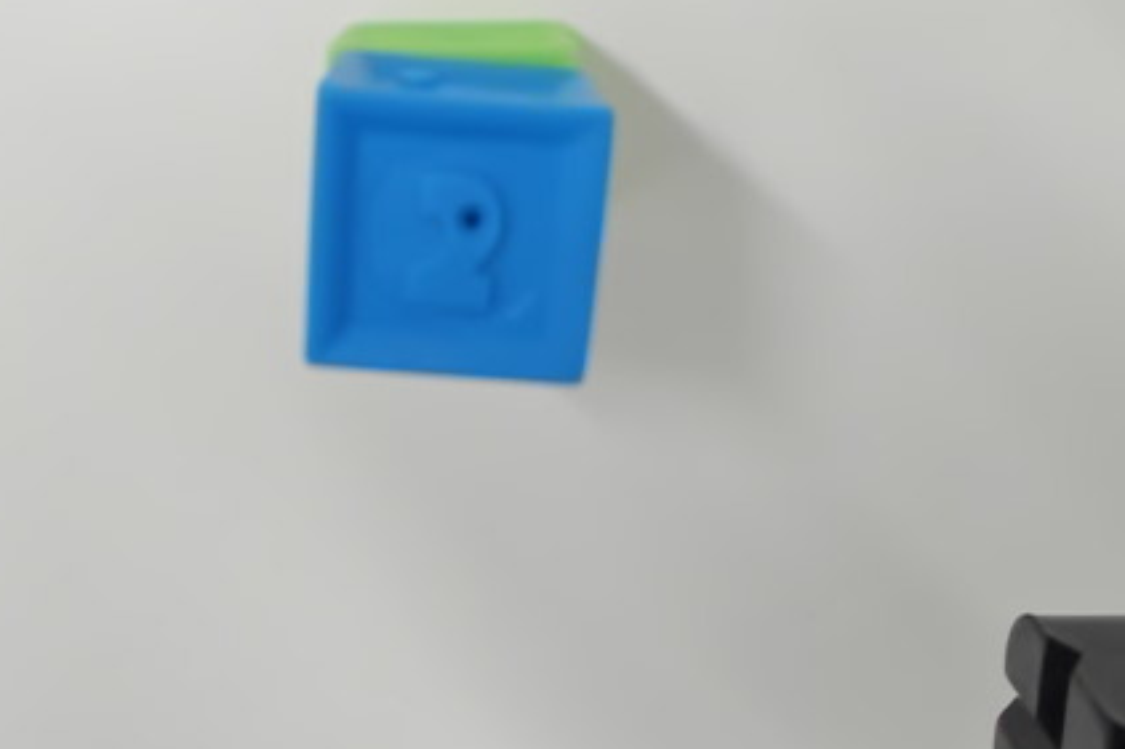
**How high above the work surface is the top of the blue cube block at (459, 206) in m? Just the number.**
0.101

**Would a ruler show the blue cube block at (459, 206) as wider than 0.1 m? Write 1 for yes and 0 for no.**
0

